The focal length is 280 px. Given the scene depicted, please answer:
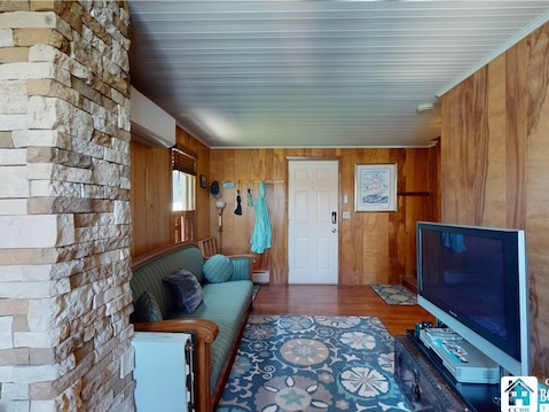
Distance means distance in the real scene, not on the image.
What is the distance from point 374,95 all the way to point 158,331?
2.28m

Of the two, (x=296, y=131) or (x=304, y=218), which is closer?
(x=296, y=131)

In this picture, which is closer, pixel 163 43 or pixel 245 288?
pixel 163 43

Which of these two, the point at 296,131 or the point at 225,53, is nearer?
the point at 225,53

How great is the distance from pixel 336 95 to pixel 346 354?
6.98ft

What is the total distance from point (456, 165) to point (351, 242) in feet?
8.34

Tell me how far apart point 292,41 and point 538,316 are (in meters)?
1.84

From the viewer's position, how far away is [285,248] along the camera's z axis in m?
4.46

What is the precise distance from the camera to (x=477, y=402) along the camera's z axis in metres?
1.17

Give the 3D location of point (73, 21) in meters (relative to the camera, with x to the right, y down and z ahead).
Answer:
(-0.68, -0.63, 0.97)

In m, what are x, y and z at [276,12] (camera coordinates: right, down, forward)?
(0.01, -0.89, 1.28)

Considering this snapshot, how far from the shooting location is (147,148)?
7.93ft

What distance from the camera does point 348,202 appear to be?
4.40m

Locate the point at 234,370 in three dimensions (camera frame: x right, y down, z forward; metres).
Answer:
(-0.29, 1.22, 2.07)

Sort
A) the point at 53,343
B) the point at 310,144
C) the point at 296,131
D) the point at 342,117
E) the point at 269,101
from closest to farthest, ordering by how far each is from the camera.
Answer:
1. the point at 53,343
2. the point at 269,101
3. the point at 342,117
4. the point at 296,131
5. the point at 310,144

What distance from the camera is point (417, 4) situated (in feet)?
4.02

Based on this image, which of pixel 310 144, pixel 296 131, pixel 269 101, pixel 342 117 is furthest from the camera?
pixel 310 144

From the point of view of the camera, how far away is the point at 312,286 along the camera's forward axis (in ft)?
14.1

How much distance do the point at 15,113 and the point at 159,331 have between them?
3.68ft

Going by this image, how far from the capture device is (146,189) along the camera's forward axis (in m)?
2.40

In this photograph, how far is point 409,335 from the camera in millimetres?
1793

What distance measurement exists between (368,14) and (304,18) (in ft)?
0.98

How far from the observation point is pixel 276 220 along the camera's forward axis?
447 centimetres
